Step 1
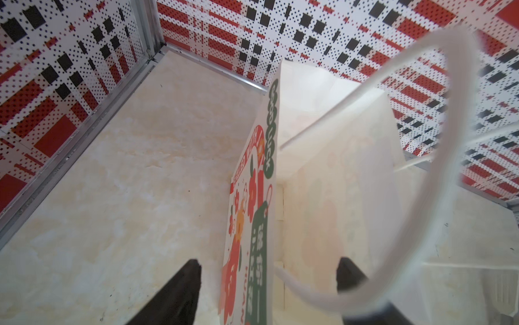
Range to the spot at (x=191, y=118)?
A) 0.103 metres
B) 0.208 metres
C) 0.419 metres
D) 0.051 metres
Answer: C
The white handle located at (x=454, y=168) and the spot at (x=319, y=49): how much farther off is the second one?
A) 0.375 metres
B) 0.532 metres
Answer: A
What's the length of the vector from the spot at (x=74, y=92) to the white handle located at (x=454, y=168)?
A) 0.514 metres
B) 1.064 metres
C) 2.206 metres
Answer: A
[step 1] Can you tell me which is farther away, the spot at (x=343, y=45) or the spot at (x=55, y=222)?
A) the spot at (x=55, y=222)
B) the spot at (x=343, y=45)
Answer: B
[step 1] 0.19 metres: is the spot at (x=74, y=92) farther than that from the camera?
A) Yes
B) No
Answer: A
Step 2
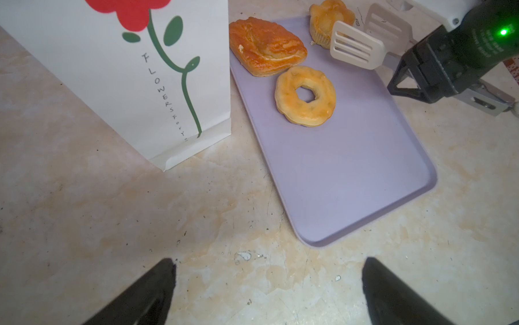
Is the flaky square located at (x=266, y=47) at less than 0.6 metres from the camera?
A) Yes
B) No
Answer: A
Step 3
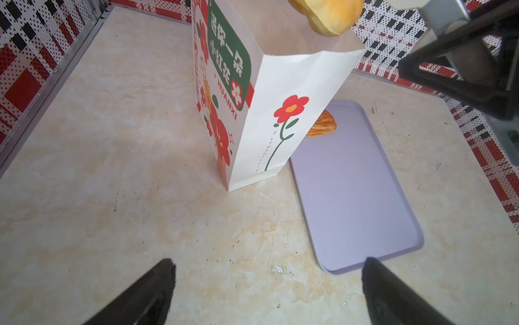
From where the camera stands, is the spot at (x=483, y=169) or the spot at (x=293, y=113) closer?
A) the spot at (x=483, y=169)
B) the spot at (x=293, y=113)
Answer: B
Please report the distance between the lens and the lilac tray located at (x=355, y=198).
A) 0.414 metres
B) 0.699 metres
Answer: A
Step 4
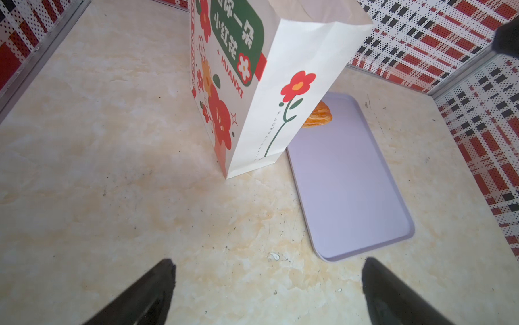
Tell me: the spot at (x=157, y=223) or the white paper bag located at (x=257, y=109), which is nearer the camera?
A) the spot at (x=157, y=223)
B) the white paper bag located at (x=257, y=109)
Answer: B
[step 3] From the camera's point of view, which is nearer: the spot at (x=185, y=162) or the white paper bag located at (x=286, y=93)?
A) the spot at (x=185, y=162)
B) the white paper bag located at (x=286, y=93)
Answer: B
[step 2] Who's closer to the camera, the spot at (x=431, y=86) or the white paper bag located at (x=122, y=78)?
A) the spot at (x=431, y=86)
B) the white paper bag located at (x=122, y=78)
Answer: B
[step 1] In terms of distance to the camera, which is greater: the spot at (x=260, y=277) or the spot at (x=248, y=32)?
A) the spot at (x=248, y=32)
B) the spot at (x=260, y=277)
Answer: A
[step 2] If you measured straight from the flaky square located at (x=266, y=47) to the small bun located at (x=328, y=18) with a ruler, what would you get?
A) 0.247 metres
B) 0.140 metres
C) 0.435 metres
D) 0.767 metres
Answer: B
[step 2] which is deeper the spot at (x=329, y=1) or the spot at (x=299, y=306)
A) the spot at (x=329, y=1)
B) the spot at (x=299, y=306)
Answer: A
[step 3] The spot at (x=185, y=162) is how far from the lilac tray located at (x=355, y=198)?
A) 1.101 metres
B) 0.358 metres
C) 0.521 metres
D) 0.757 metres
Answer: B
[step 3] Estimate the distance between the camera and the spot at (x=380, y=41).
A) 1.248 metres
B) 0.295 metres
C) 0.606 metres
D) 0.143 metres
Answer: C
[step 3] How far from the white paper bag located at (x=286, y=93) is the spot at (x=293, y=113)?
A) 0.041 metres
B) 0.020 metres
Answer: A
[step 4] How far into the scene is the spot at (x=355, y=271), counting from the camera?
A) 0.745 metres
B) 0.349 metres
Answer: B
